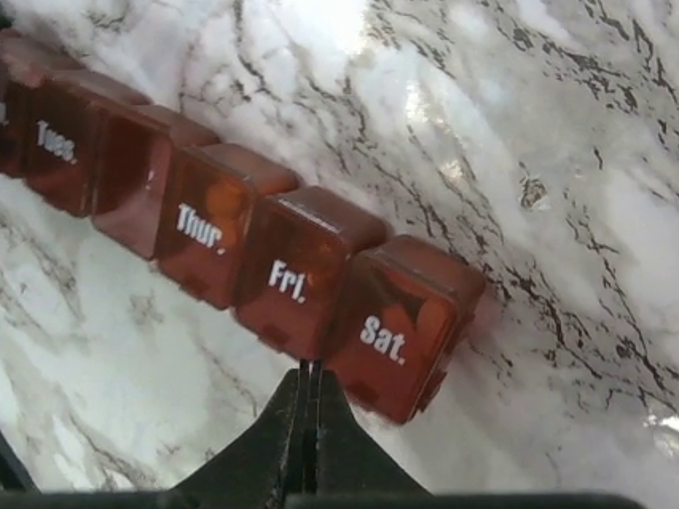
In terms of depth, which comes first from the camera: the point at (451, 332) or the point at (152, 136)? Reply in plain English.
Of the point at (451, 332) and the point at (152, 136), the lower depth value goes to the point at (451, 332).
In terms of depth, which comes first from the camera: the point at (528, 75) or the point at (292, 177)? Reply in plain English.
Of the point at (528, 75) and the point at (292, 177), the lower depth value goes to the point at (528, 75).
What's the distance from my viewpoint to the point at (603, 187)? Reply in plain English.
By my estimate, the point at (603, 187) is 13.6 cm from the camera.
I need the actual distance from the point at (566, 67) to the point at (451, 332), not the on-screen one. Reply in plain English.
The point at (566, 67) and the point at (451, 332) are 6.1 cm apart.
